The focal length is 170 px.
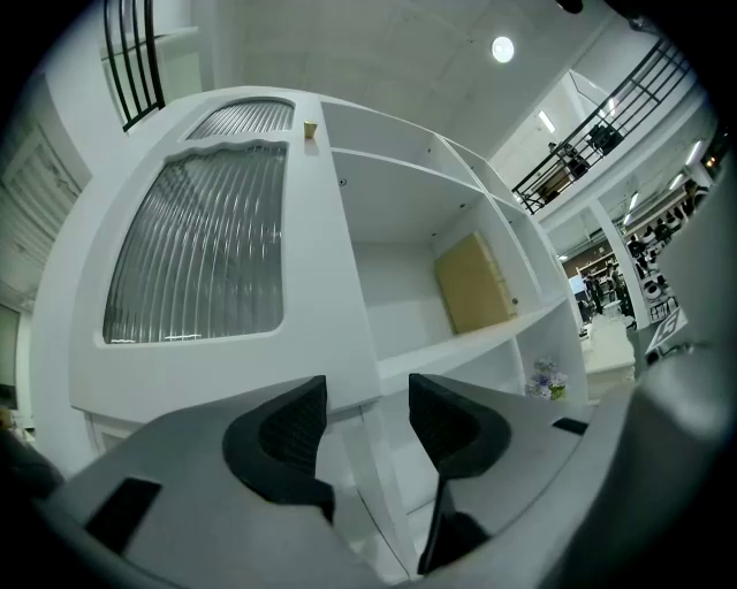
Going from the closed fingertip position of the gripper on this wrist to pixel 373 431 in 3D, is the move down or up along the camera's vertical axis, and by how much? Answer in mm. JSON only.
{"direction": "down", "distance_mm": 61}

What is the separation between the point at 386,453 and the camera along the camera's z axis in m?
0.116

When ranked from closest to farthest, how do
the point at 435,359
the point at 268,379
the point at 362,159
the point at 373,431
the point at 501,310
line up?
the point at 268,379 → the point at 373,431 → the point at 435,359 → the point at 362,159 → the point at 501,310

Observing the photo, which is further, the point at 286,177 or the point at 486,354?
the point at 486,354

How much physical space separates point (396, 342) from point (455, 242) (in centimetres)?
33.5

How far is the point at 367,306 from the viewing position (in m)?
0.416

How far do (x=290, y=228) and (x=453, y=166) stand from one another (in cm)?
55.5

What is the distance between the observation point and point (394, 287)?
460 millimetres

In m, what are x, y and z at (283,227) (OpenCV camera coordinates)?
(-0.074, -0.058, 0.138)

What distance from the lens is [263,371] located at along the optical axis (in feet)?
0.317

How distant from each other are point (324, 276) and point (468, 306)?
0.415 m

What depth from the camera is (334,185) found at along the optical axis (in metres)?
0.175

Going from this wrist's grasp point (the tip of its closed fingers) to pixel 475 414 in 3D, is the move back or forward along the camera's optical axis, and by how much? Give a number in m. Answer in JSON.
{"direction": "back", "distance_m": 0.066}

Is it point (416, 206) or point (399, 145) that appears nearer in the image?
point (416, 206)

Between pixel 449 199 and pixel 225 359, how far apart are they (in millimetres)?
495

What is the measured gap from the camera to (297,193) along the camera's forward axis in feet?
0.508

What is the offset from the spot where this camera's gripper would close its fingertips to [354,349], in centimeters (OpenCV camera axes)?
(-1.8, -1.3, 1.2)

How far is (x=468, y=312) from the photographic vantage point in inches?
16.58

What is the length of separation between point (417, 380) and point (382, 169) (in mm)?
329

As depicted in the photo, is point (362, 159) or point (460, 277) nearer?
point (362, 159)

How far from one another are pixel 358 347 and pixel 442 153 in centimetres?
65.2

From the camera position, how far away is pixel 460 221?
44.4 cm

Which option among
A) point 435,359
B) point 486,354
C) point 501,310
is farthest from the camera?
point 486,354

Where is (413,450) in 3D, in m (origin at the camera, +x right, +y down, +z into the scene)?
(0.110, 0.378, 0.325)

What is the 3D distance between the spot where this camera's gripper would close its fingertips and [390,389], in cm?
3.6

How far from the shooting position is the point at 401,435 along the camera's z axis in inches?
13.07

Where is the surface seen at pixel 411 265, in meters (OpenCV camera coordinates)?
(0.130, -0.084, 0.505)
